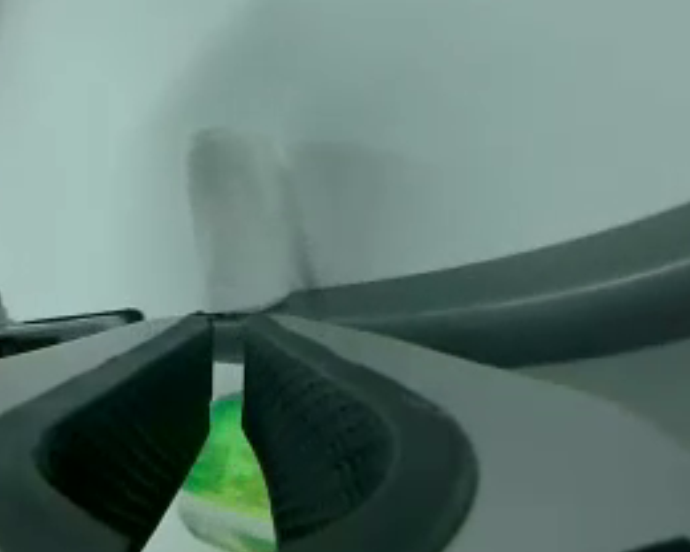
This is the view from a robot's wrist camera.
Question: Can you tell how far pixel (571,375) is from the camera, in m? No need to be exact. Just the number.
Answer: 0.21

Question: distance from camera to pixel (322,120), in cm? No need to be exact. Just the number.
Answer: 24

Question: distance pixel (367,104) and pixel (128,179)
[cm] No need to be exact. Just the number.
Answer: 32

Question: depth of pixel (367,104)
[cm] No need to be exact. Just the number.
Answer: 23

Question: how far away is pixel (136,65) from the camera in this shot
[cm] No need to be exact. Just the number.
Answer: 35

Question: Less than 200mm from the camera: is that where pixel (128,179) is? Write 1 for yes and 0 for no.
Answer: 0

